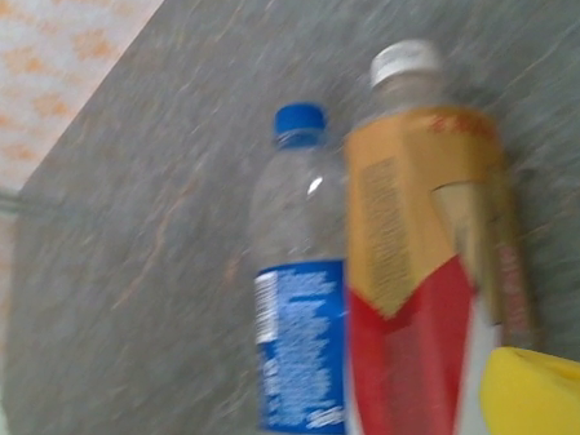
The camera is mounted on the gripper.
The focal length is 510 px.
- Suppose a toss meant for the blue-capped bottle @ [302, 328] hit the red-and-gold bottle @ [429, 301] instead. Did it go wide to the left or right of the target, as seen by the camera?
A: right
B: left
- A
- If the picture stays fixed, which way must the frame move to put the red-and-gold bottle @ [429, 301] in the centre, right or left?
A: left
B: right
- B
